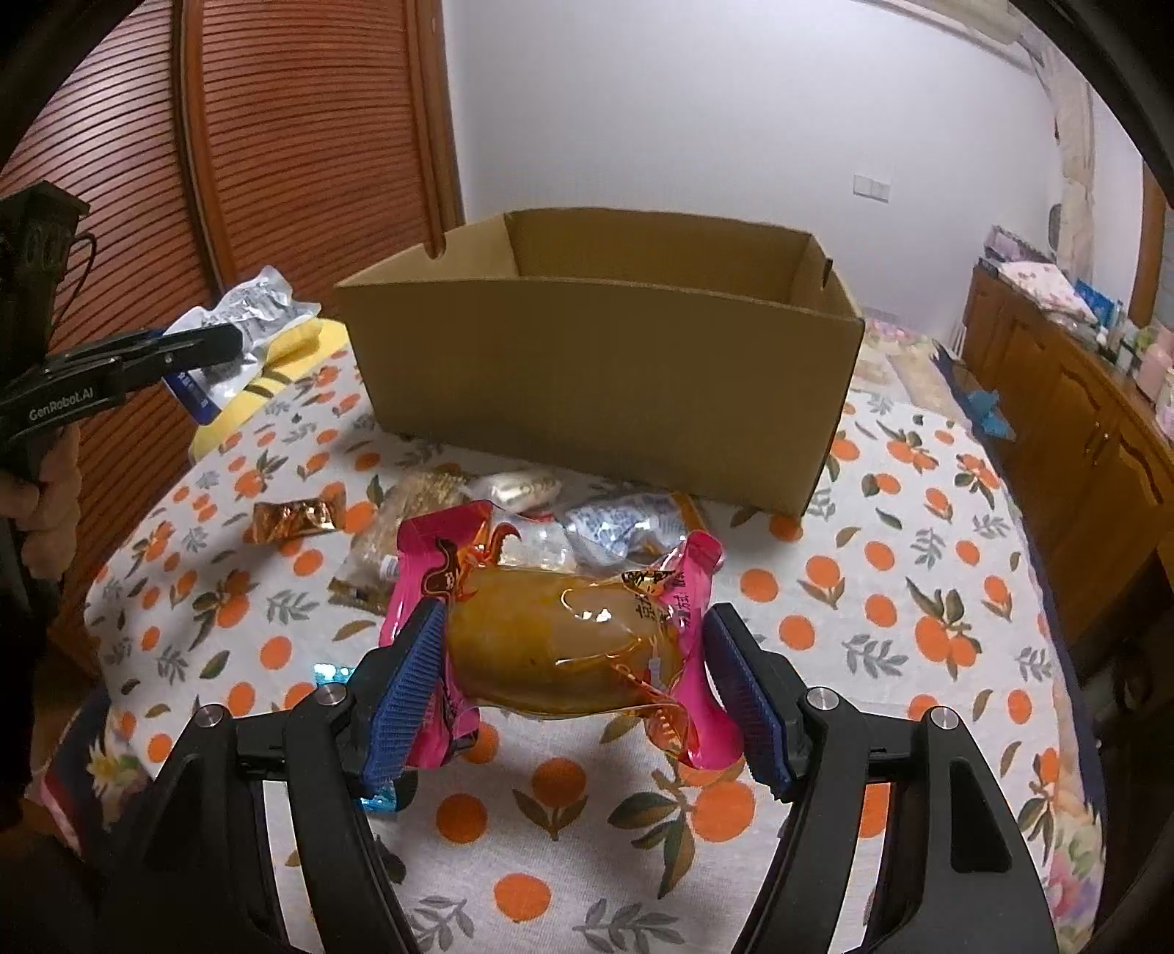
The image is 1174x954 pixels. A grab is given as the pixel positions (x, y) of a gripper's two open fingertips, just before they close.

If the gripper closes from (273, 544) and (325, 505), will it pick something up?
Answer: No

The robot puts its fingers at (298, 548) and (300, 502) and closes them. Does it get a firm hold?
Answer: Yes

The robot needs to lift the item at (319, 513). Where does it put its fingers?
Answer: [[273, 569], [279, 500]]

